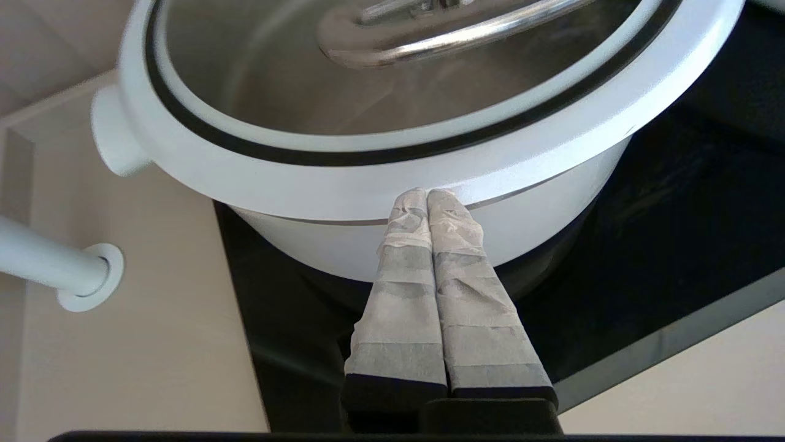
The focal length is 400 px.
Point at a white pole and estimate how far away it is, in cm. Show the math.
Position in the image: (37, 259)
Endpoints: (39, 282), (55, 242)
Apparent span = √((55 - 39)² + (282 - 242)²) = 43 px
True span ≈ 3.0 cm
Depth = focal length × true span / apparent span = 400 × 3.0 / 43 = 27.9 cm
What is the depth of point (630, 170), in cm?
28.9
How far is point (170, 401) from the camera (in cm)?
27.1
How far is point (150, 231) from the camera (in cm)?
33.7
